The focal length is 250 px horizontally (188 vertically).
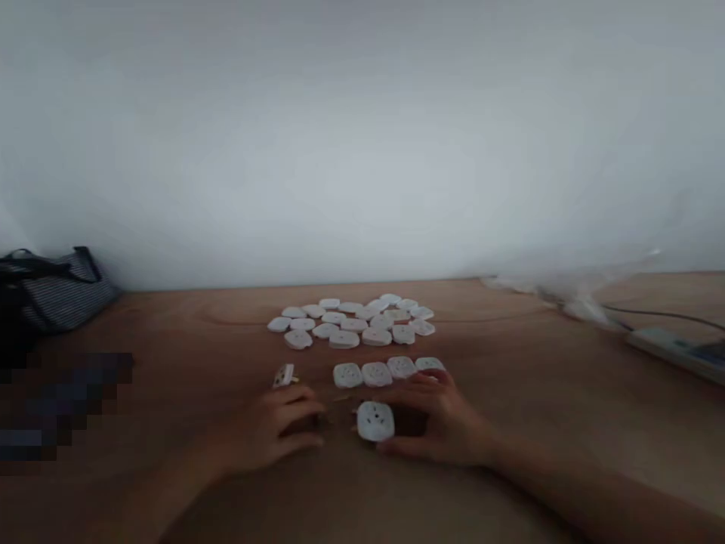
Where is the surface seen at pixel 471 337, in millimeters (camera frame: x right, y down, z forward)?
(187, 151, 434)

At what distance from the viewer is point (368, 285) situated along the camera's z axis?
65.6 centimetres

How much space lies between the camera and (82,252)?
1.820 feet

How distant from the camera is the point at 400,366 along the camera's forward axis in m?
0.36

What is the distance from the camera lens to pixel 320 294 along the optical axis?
595mm

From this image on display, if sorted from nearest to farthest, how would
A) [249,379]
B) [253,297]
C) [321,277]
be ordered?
[249,379] → [253,297] → [321,277]

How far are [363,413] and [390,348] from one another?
14.7 centimetres

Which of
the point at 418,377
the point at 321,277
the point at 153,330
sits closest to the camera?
the point at 418,377

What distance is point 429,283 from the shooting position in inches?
26.51

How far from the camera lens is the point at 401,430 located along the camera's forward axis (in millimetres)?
256

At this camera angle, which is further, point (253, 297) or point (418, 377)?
point (253, 297)

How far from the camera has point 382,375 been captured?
345mm

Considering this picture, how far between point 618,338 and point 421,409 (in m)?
0.42

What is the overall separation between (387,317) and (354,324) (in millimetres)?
70

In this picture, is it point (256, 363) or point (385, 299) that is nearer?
point (256, 363)

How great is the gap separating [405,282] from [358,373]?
0.37 m

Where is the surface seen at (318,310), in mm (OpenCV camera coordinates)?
(-95, 110, 515)

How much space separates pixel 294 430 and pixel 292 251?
517 millimetres

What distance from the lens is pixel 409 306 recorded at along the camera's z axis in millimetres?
537

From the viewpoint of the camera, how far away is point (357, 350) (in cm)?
40.0

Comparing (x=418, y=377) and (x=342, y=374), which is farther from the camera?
(x=342, y=374)

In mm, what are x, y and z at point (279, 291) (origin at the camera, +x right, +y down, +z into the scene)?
(-211, 65, 611)

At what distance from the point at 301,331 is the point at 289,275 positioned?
0.27 meters
